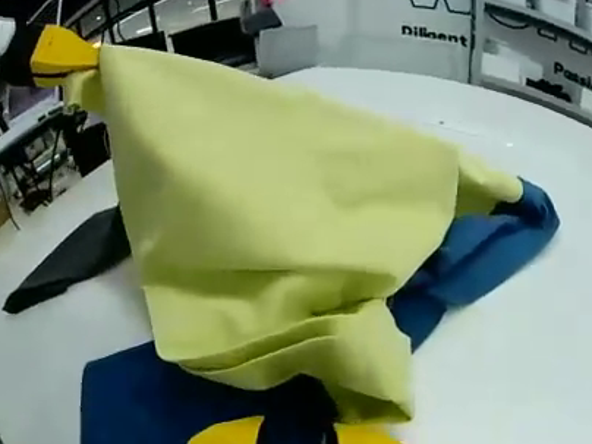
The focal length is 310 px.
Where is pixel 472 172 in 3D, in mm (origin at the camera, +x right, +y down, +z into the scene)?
(130, -42, 202)

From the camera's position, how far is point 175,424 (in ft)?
0.36

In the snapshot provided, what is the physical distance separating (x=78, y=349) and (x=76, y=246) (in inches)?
4.90

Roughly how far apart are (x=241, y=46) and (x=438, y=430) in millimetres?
2878

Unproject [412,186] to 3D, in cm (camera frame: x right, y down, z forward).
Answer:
(6.6, -2.2, 16.7)

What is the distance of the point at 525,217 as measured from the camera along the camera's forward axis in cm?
21.1

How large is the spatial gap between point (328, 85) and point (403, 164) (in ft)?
1.98

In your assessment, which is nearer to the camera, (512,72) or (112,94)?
(112,94)

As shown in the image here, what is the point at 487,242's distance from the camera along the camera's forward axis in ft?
0.63

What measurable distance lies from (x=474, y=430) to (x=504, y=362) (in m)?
0.04

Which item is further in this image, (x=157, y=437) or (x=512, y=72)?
(x=512, y=72)

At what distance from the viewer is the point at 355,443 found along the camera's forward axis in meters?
0.08

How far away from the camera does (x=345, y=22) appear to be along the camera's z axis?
198.6 cm

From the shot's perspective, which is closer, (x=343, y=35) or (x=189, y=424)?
(x=189, y=424)

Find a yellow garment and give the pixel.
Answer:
[273,207]

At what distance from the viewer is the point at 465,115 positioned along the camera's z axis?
49.8 cm

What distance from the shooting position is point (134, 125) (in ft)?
0.45

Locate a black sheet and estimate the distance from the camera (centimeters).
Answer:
(75, 258), 22.5 centimeters

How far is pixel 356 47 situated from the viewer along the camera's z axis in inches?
89.13
